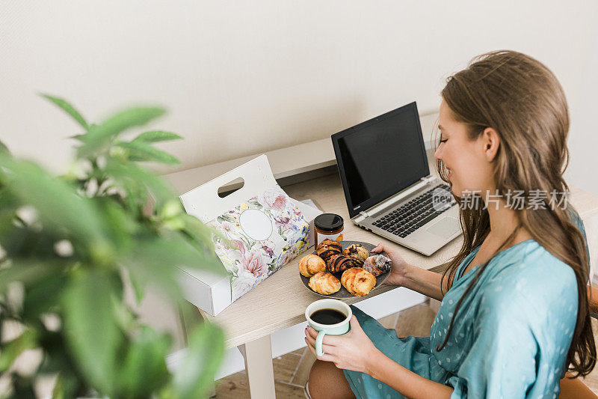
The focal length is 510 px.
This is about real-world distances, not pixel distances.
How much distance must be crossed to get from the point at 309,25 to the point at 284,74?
0.53ft

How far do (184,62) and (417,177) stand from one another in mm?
775

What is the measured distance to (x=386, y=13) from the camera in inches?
63.4

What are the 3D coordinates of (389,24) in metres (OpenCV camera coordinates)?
(0.29, -0.56, 1.63)

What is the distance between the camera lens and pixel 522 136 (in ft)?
2.87

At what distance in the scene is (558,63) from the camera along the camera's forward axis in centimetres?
207

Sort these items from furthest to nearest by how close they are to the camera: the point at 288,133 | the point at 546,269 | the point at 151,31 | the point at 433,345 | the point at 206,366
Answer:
the point at 288,133
the point at 151,31
the point at 433,345
the point at 546,269
the point at 206,366

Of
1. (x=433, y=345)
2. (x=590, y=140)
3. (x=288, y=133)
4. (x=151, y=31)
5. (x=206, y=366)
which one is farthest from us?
(x=590, y=140)

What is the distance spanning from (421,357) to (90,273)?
3.37 ft

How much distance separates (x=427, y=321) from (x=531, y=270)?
4.30ft

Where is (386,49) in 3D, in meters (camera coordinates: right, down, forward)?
(0.29, -0.49, 1.67)

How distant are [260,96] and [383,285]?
2.28ft

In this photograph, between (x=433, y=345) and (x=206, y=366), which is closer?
(x=206, y=366)

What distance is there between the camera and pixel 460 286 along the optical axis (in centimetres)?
101

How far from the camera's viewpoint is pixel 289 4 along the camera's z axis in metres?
1.46

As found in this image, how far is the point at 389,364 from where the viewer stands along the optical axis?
101 centimetres

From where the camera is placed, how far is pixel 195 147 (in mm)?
1504

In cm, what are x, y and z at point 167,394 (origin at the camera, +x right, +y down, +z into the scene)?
(-7, 10, 27)

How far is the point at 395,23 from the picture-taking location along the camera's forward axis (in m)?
1.64

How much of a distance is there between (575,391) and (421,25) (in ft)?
3.88

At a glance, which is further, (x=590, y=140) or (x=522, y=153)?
(x=590, y=140)

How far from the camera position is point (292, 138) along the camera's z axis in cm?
165
